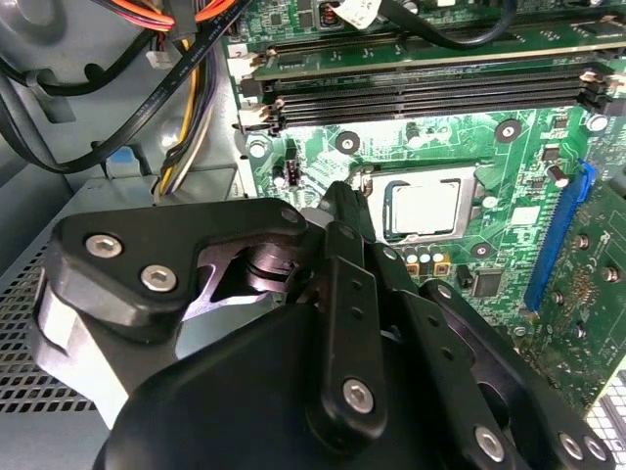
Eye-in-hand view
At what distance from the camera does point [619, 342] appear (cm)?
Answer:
17.1 cm
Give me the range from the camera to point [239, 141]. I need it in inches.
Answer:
7.9 in
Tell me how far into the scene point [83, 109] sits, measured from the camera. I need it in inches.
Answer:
7.6 in
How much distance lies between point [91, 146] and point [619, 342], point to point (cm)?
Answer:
27.5 cm
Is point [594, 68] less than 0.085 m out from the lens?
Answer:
No
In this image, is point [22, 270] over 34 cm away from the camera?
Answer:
No
